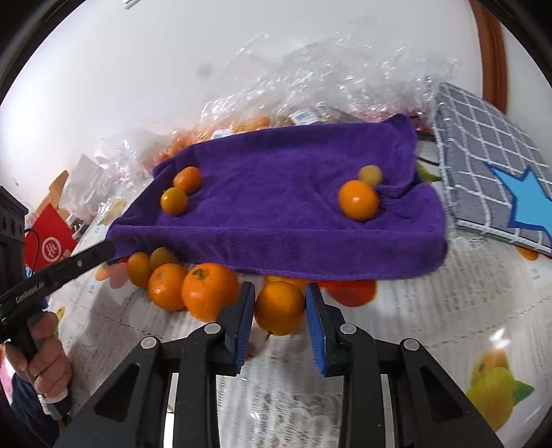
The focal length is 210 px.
**I'm wondering how far the orange seen at <279, 308> is from the purple towel seen at <293, 206>.
A. 11.5 centimetres B. 18.9 centimetres**
A.

**Check whether the orange seen at <279, 308> lies at a greater depth than the purple towel seen at <293, 206>.
A. Yes B. No**
B.

**Estimate the true distance between point <183, 222> and point <185, 141>.
A. 28.2 centimetres B. 14.7 centimetres**
A.

**If you measured from the camera, would point <183, 222> or point <184, 134> be closer?
A. point <184, 134> B. point <183, 222>**
B.

**Checking: how far is point <174, 311> from point <329, 162>?
A. 22.9 centimetres B. 45.3 centimetres C. 89.3 centimetres D. 176.3 centimetres**
A.

**From where this photo was taken, how far away is point <329, 162>?
A. 24.3 centimetres B. 37.8 centimetres**
A.

